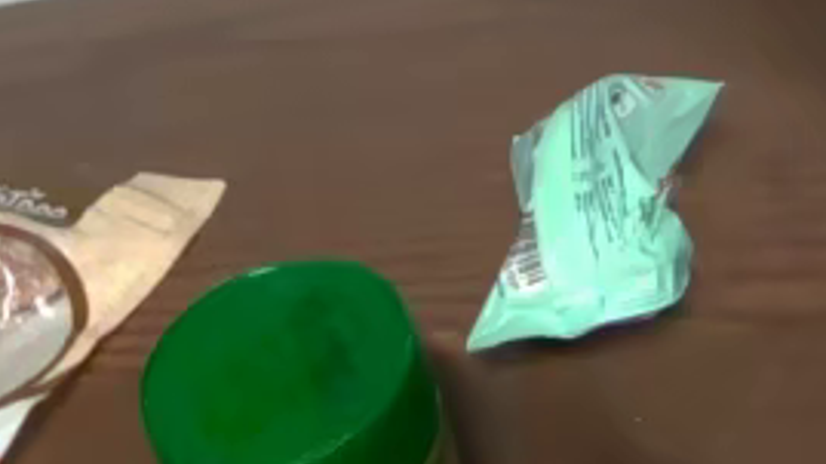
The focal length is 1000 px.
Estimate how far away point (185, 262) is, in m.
0.40
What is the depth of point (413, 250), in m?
0.38
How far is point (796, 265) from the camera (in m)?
0.32
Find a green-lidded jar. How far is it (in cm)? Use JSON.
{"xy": [293, 422], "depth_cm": 21.3}
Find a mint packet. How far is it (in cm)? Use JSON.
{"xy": [594, 265], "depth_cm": 29.3}
